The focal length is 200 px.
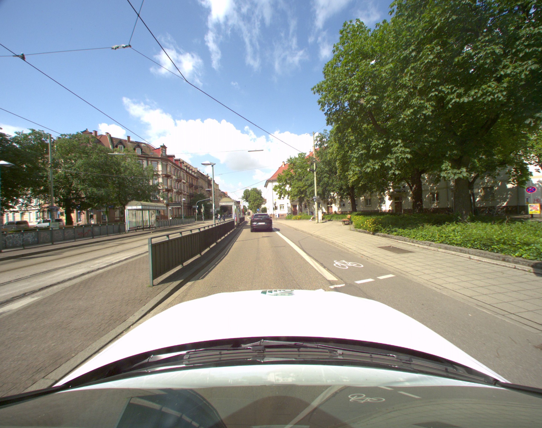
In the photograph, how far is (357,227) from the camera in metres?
12.8

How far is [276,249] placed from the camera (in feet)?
28.4

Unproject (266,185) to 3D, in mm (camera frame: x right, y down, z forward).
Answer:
(-2516, -8443, 62853)

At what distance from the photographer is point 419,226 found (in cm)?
902

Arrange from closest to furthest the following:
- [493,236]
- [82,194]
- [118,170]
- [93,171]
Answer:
[493,236] → [82,194] → [93,171] → [118,170]

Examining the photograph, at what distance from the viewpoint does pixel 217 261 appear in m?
6.61

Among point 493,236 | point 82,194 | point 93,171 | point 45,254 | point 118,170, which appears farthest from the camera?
point 118,170

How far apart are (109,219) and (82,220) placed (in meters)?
4.19

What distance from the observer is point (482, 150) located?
7.27 m

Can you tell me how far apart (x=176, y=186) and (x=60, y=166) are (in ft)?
113

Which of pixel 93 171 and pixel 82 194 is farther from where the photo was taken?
pixel 93 171

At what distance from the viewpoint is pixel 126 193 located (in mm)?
28962

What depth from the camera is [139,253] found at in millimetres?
8291

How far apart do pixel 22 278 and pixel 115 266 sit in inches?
89.2

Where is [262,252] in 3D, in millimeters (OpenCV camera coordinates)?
(-504, 1536, 8034)

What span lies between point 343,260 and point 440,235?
3.89 meters

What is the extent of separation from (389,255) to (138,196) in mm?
38181

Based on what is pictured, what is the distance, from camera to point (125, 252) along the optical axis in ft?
28.7

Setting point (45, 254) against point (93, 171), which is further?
point (93, 171)

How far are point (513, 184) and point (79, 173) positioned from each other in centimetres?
4878

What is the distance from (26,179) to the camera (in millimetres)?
17758

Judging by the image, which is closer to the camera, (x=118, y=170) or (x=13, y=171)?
(x=13, y=171)

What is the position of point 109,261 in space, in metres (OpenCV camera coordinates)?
(-5.70, 1.65, 7.01)
